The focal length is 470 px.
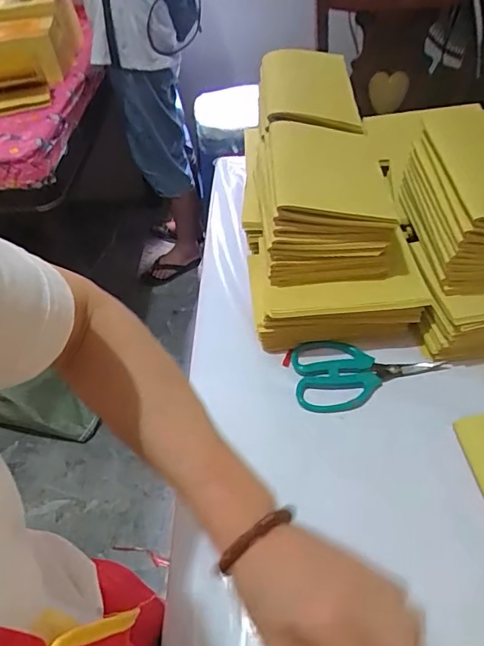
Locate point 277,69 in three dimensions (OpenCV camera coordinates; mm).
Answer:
(51, -362, 675)

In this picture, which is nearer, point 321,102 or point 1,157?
point 321,102

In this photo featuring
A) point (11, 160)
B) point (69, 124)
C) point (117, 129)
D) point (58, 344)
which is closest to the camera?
point (58, 344)

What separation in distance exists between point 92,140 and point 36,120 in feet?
1.669

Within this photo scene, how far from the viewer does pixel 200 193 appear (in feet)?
6.026

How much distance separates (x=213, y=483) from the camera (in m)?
0.299

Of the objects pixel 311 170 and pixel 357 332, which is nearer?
pixel 357 332

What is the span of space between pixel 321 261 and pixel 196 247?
1.636 meters

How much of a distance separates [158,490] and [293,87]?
1099mm

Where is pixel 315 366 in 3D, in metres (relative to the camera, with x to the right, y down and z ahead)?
(0.077, 0.045, 0.493)

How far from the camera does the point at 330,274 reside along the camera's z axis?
482 mm

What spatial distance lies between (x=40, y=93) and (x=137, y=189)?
24.72 inches

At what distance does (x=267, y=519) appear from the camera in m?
0.286

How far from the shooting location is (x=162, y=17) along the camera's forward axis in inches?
51.34

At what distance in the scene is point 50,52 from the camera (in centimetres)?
127.6

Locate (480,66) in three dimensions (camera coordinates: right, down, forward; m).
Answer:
(0.715, -0.770, 1.418)

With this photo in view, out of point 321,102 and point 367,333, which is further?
point 321,102

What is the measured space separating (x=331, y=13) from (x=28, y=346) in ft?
4.576

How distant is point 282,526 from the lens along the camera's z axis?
288 millimetres

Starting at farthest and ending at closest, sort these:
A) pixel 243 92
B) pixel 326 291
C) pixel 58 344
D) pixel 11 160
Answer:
1. pixel 243 92
2. pixel 11 160
3. pixel 326 291
4. pixel 58 344

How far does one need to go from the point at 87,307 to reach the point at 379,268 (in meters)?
0.292

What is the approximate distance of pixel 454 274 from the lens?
449 millimetres

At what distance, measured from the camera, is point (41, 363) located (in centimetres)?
24.8
